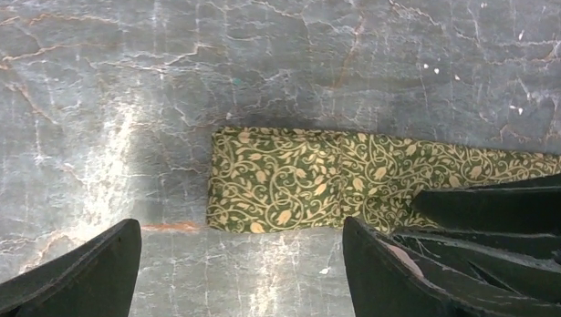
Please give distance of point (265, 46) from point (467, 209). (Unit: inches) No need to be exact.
Approx. 5 in
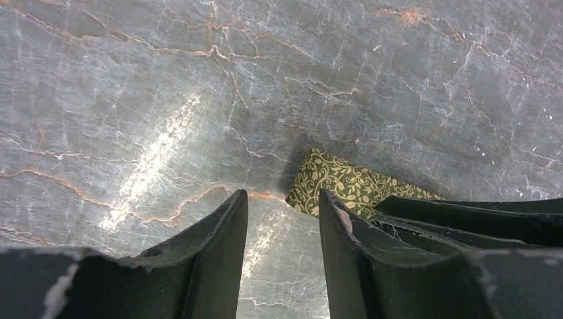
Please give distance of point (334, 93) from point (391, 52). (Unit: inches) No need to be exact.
Approx. 2 in
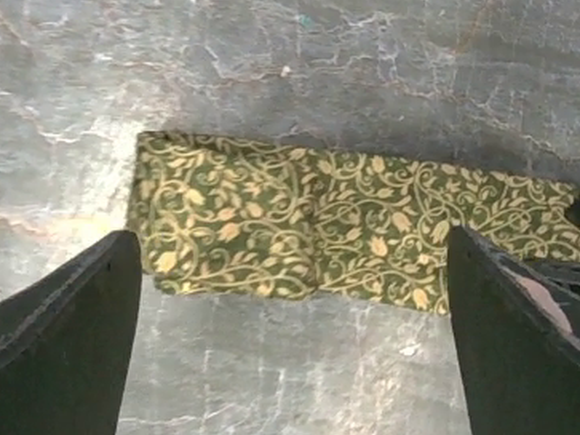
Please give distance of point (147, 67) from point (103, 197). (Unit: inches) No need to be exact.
Approx. 2 in
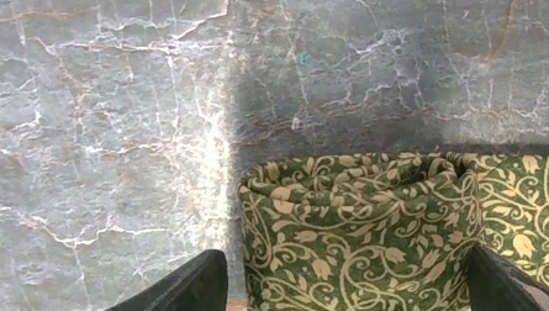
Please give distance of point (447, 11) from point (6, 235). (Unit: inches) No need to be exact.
Approx. 6 in
